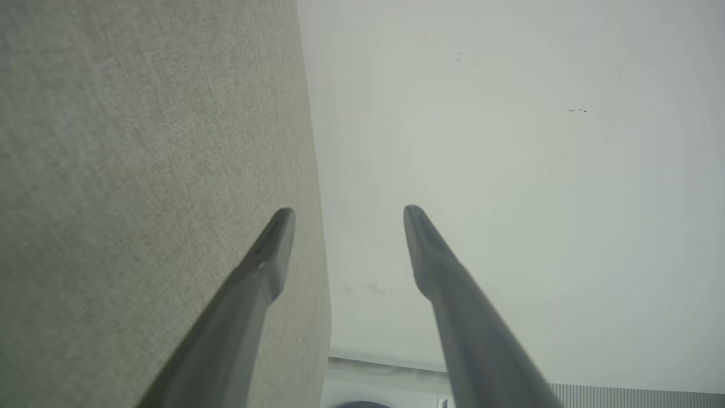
Measured from the camera, the farther of the spot at 352,145 and the spot at 71,286 is the spot at 352,145.
The scene depth at the spot at 601,117 is 57 cm.
Of the spot at 400,180 and the spot at 80,90, the shallower in depth is the spot at 80,90.
The nearer to the camera, of the spot at 179,196 and the spot at 586,148, is the spot at 179,196.
The actual distance between the spot at 179,196 and the spot at 586,148 is close to 77 cm.
The spot at 80,90 and the spot at 601,117 sit about 79 cm from each other.
